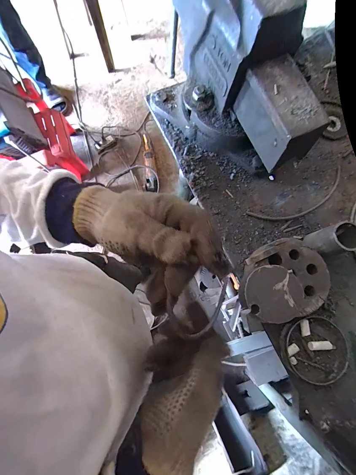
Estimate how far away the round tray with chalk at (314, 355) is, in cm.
34.8
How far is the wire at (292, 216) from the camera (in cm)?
40.3
